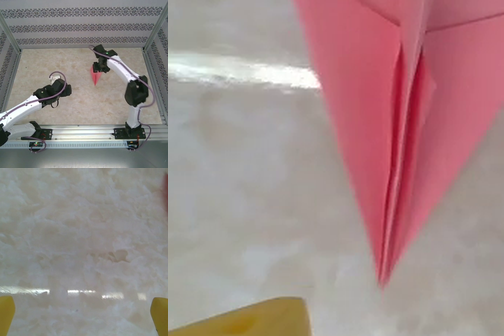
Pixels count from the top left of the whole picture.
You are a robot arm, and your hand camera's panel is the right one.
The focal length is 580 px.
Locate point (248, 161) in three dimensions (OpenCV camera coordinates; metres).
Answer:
(-0.032, -0.003, 0.228)

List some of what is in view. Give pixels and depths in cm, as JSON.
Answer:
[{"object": "paper plane", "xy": [425, 13], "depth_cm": 20.0}]

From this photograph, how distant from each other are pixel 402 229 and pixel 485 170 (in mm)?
39

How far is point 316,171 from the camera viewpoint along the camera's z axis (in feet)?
0.733

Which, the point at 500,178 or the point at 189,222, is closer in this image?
the point at 500,178

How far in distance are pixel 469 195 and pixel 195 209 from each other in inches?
4.13

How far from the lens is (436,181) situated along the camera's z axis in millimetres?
215

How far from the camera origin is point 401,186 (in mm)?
217

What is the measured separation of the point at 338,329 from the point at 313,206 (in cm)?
5.1

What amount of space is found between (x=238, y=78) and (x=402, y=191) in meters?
0.074

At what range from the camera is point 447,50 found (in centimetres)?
20.2

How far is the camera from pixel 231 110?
0.735ft

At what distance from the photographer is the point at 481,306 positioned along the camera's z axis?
0.224 meters

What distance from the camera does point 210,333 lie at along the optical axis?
84 millimetres

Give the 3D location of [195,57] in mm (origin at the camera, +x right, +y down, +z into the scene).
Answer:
(-51, -41, 222)

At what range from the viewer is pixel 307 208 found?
0.228 metres
